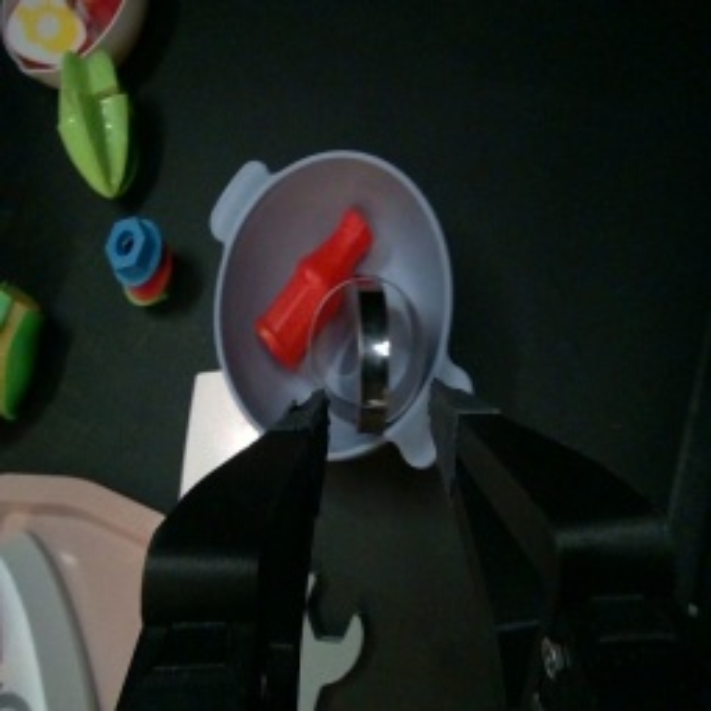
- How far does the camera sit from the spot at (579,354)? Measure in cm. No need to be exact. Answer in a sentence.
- The distance from the camera to the spot at (579,354) is 23 centimeters.
